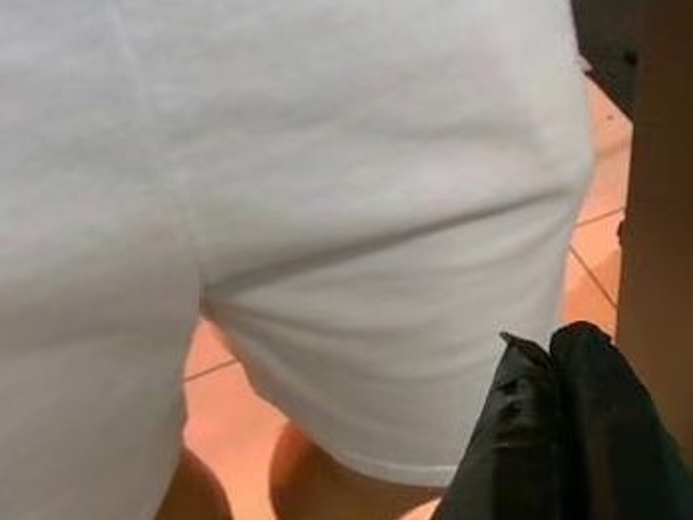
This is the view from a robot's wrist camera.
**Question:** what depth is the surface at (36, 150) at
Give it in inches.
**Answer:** 7.0 in, roughly.

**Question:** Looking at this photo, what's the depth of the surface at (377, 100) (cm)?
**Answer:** Maybe 20.6 cm.

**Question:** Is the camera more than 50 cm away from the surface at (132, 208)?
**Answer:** no

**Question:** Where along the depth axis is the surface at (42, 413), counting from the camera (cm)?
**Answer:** Roughly 23.5 cm.

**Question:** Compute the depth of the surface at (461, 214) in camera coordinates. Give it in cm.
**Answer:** It's roughly 24.2 cm from the lens.

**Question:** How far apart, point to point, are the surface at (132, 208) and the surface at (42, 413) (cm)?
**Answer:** Just about 7.5 cm.

